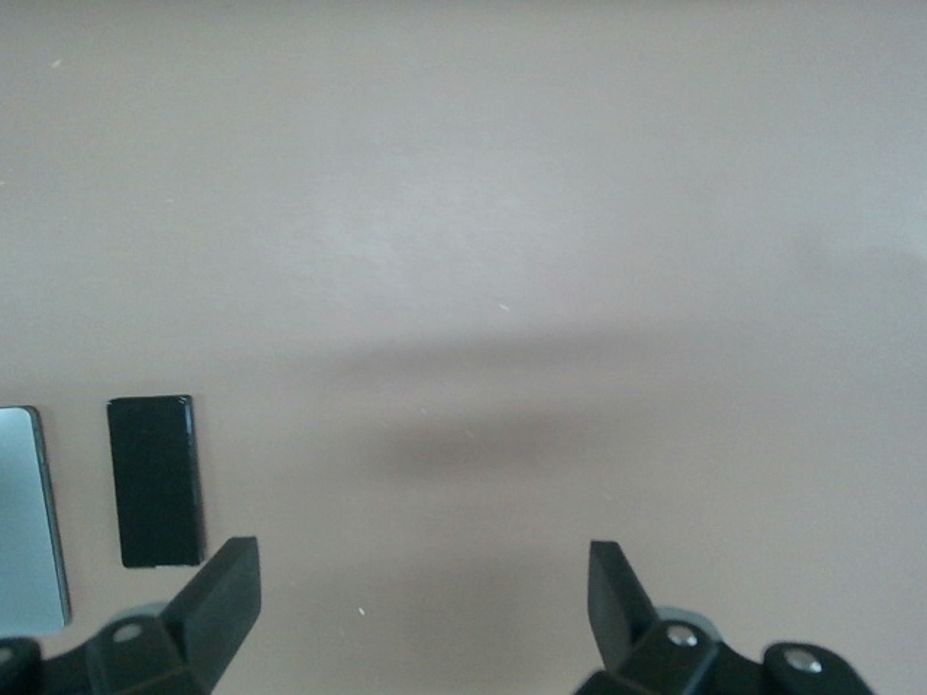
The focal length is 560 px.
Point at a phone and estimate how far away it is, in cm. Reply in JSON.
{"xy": [152, 440], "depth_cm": 50.3}
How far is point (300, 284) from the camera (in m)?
0.498
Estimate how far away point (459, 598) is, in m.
0.533
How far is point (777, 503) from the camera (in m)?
0.535
